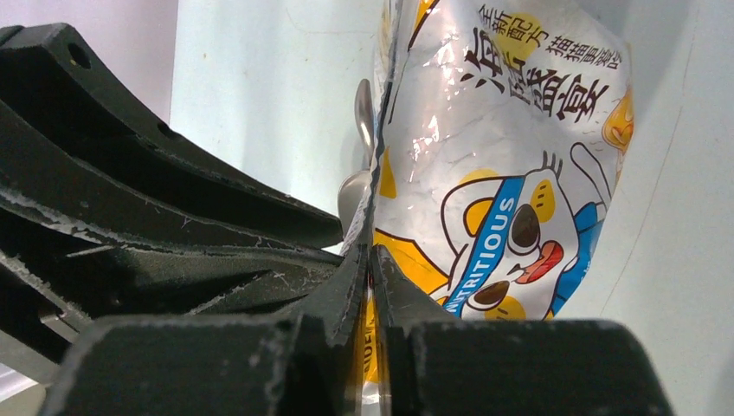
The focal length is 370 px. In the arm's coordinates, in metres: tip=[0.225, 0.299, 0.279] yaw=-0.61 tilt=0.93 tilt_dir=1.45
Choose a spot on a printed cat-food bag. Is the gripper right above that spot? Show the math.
Printed cat-food bag: at (505, 106)
Where the gripper would land: (508, 204)
Offset right in the picture ≈ 0.043 m
Offset up in the picture ≈ 0.059 m
Picture right, in the arm's axes = (cos(yaw), sin(yaw)) = (cos(-0.61), sin(-0.61)) = (0.820, -0.573)
Picture up, in the arm's axes = (-sin(yaw), cos(yaw)) = (0.573, 0.820)
Move = offset right × picture right + offset up × picture up = 0.043 × (0.820, -0.573) + 0.059 × (0.573, 0.820) = (0.069, 0.024) m
New position = tip + move = (0.225, 0.299) + (0.069, 0.024) = (0.294, 0.323) m
Length of the move = √(0.069² + 0.024²) = 0.073 m
Lined up (within 0.02 m)? 0.073 ≥ 0.02, so no
